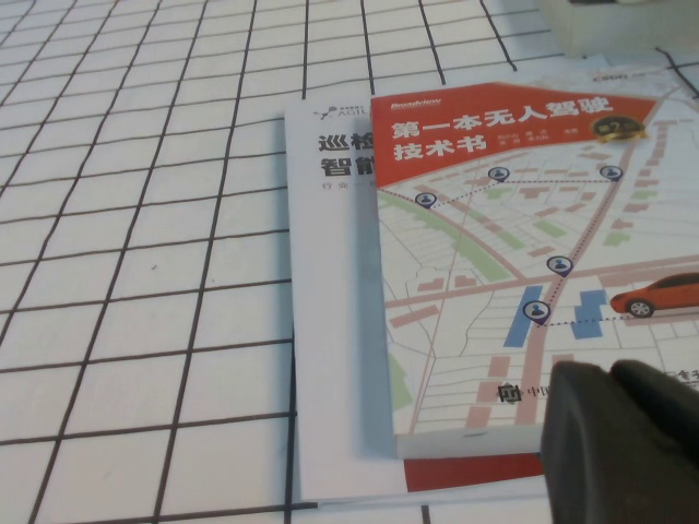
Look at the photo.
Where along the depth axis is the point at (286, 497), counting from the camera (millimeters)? I'd estimate 259 millimeters.
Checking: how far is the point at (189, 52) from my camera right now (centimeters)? Somewhere near 58.1 centimeters.
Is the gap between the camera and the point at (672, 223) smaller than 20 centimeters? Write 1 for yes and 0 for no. 0
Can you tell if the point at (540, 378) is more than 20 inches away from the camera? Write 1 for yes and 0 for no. 0
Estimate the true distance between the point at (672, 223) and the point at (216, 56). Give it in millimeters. Looks like 402 millimeters.
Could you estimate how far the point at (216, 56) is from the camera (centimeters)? Depth: 56.7 centimeters.
